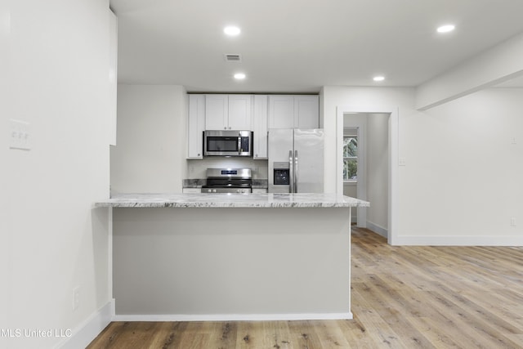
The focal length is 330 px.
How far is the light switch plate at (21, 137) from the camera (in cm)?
141.8
